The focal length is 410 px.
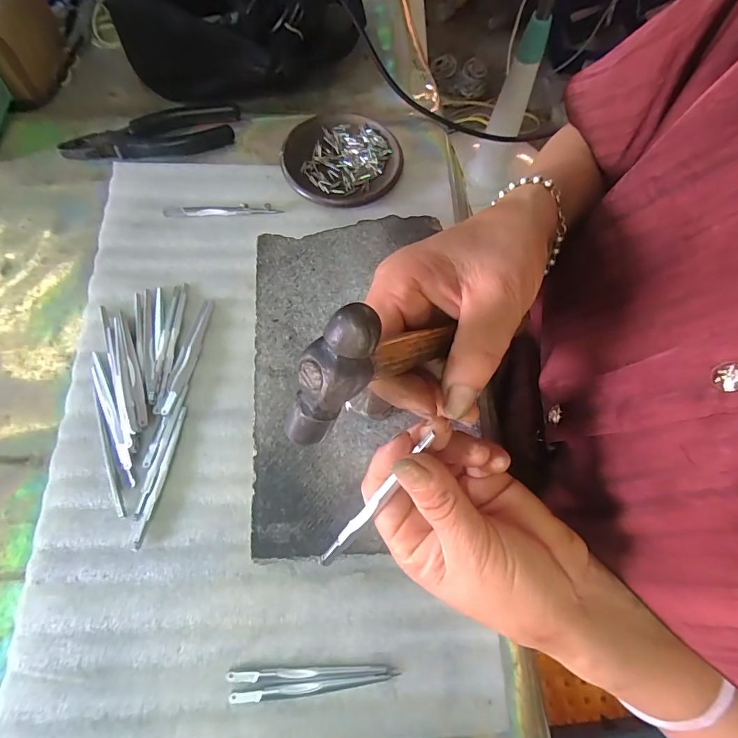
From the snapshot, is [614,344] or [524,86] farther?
[524,86]

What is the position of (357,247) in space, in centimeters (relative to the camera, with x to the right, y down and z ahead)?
(-0.9, -9.4, 31.5)

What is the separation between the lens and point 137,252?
366 mm

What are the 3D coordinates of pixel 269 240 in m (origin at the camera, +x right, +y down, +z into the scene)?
(-0.076, -0.098, 0.312)

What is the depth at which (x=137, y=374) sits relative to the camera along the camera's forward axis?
322mm

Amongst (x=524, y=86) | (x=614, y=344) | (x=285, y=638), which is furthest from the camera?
(x=524, y=86)

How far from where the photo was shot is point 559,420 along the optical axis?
0.779 ft

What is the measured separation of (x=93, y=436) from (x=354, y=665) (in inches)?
9.90

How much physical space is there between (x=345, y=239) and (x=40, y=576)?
321mm

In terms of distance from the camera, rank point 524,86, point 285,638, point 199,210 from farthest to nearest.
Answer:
1. point 524,86
2. point 199,210
3. point 285,638

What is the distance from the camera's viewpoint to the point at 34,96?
1.416 ft

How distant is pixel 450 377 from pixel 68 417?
0.304 meters

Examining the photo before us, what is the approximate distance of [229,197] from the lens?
387 mm

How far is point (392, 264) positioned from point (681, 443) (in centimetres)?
15.2

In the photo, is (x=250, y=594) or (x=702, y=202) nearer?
(x=702, y=202)

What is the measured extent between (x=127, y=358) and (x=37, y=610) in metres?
0.180

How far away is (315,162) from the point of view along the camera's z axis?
1.315 ft

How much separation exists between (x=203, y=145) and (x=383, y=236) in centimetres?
22.7

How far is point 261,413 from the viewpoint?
0.880ft

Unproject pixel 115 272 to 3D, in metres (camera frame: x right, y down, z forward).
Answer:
(-0.222, -0.085, 0.358)

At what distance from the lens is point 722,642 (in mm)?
168

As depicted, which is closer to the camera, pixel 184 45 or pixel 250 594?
pixel 250 594

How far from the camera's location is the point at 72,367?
1.089 ft
